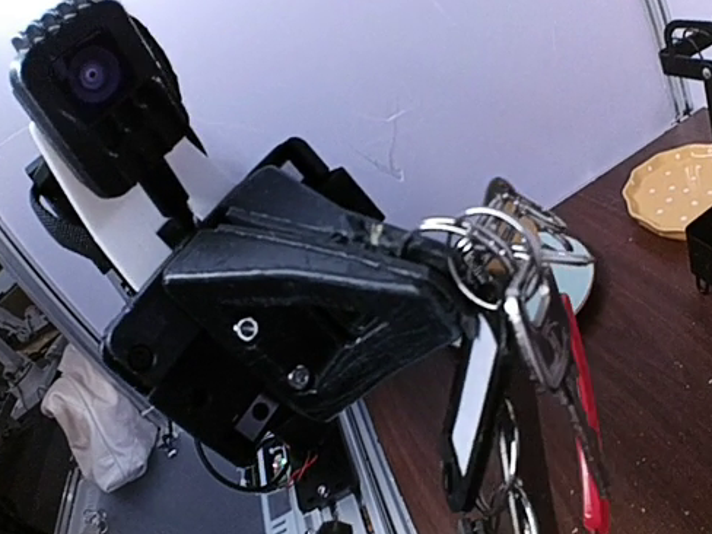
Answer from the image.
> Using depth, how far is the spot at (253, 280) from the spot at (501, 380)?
~0.058 m
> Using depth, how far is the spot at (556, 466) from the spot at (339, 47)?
~0.537 m
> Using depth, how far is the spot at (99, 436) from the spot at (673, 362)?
~0.718 m
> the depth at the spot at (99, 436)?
~0.622 m
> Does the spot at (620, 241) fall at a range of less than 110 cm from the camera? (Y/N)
Y
